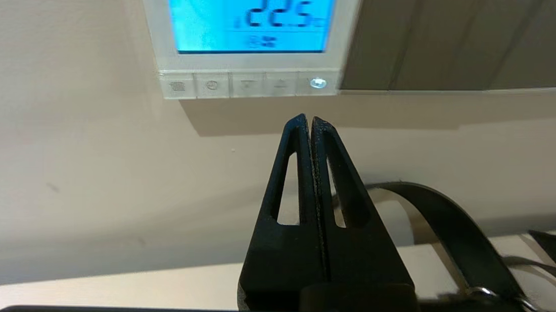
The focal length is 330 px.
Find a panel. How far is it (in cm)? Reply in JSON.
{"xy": [353, 11], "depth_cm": 13.9}
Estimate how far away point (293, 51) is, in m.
0.150
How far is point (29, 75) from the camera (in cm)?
15.9
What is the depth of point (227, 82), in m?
0.157
